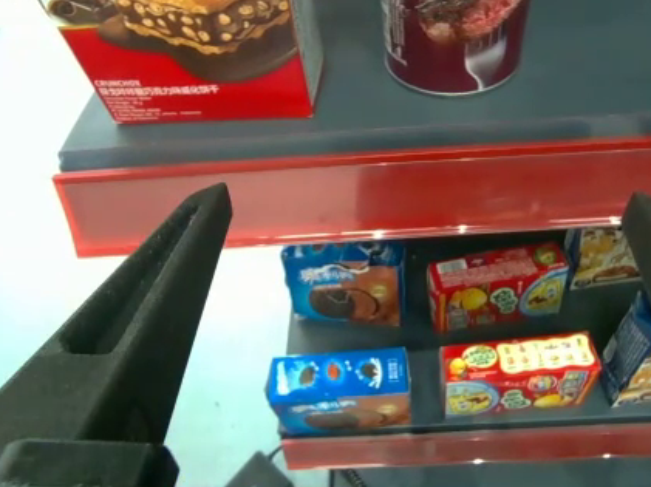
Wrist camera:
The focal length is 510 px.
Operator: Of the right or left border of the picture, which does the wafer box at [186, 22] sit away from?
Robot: right
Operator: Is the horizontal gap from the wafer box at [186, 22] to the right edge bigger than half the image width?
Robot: yes
